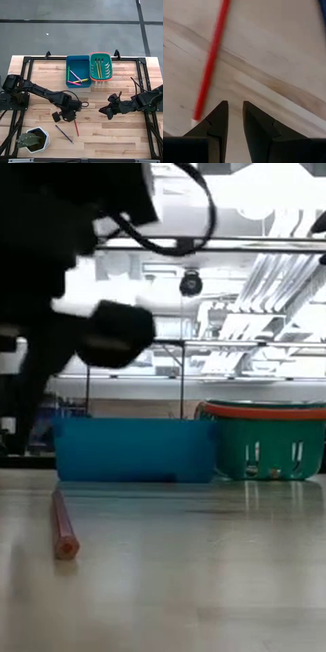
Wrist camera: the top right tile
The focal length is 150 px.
How would you describe where the red pencil at (211,61) is, relative to the fingers, on all three gripper axes?

2.2 centimeters left, 2.8 centimeters up and 3.6 centimeters forward to get there.

